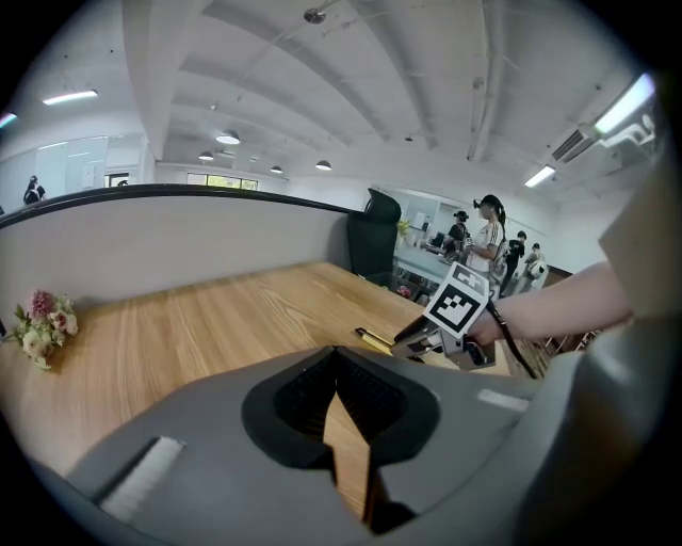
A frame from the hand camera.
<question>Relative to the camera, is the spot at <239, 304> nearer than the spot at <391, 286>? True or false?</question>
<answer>True.</answer>
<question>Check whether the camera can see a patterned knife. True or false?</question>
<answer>False.</answer>
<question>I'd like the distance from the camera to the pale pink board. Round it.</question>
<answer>Not in the image.</answer>
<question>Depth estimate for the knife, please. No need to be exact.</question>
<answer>Approx. 336mm.</answer>
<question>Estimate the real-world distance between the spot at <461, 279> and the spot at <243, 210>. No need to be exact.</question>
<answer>Approx. 560mm.</answer>
